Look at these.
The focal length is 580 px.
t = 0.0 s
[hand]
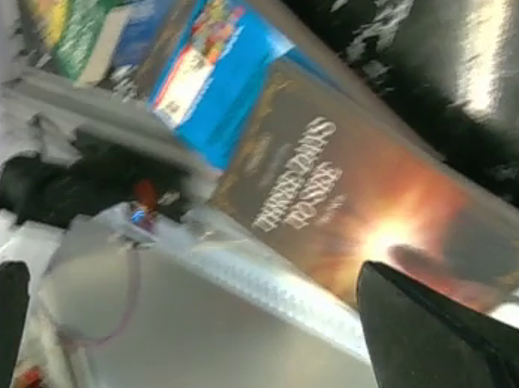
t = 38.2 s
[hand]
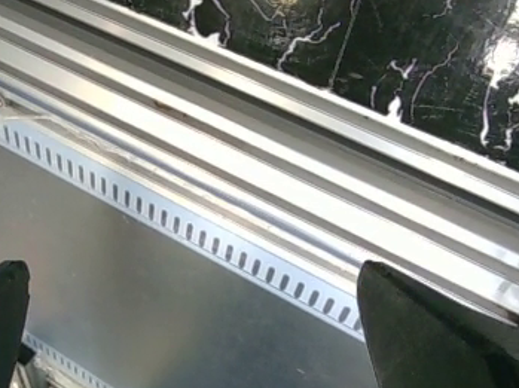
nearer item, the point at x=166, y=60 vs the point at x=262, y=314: The point at x=166, y=60
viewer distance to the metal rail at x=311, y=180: 34.1 centimeters
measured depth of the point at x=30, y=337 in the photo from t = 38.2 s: 71.5 centimeters
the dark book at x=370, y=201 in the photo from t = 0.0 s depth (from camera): 39.9 centimeters
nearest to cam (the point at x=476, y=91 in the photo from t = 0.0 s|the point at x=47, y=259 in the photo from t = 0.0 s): The point at x=476, y=91 in the photo from t = 0.0 s
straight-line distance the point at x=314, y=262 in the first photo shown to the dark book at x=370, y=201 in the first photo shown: 7.8 centimeters
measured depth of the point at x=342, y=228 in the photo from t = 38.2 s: 35.1 centimeters
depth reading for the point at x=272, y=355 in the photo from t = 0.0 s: 60.2 centimeters
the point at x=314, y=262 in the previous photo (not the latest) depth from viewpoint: 45.2 centimeters
